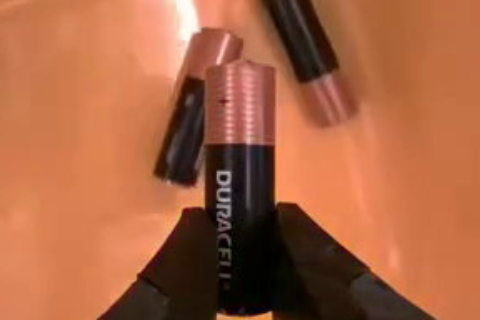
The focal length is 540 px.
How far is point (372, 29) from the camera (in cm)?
16.3
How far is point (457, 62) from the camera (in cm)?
14.3
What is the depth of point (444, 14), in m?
0.140
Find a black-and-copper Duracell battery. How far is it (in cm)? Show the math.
Pixel: (239, 112)
Edge pixels: (239, 60), (241, 314)
Size in the image = sqrt((241 - 239)**2 + (314 - 60)**2) = 254 px
True size ~ 4.6 cm
Depth = focal length * true size / size in the image = 540 * 4.6 / 254 = 9.8 cm
